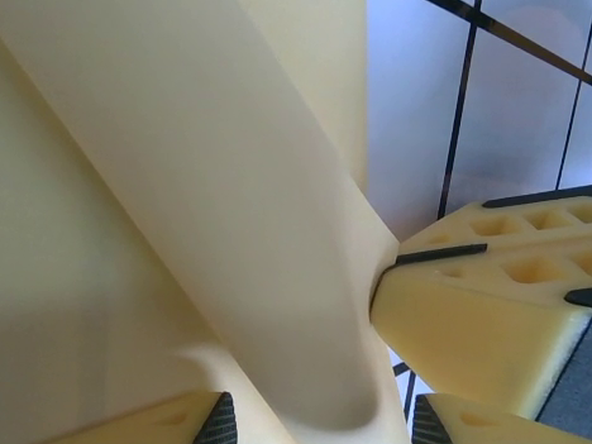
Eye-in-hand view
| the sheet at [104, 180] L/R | Left |
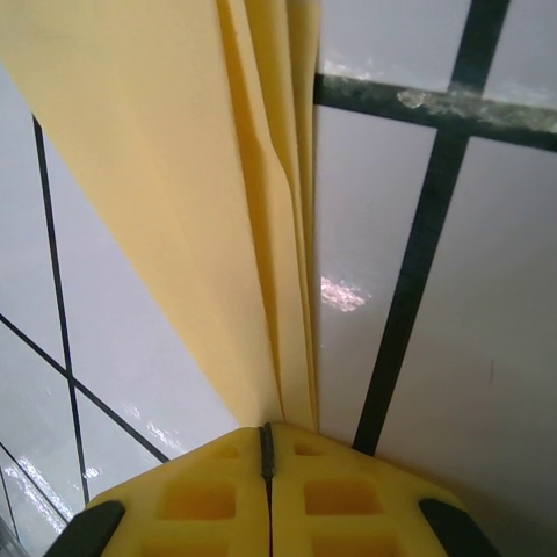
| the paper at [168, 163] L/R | Left |
